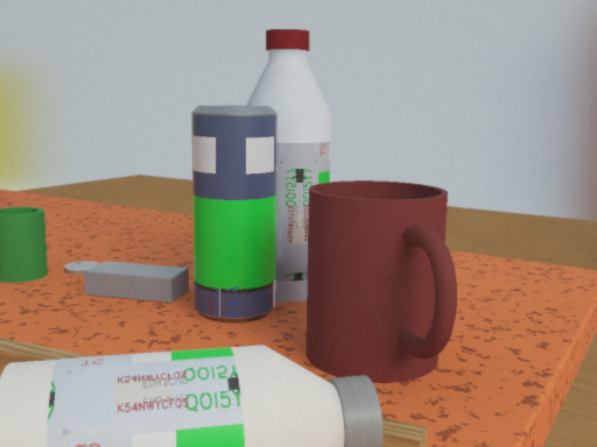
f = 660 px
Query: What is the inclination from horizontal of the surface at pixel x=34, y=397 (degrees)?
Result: 30 degrees
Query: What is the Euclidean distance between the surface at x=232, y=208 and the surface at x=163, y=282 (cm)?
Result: 8.8 cm
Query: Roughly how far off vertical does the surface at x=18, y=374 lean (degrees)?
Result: 84 degrees
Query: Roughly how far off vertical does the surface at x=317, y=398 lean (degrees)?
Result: 42 degrees
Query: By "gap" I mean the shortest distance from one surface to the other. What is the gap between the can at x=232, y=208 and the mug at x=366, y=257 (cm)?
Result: 4.6 cm
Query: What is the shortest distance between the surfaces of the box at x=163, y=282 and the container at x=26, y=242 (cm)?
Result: 5.5 cm
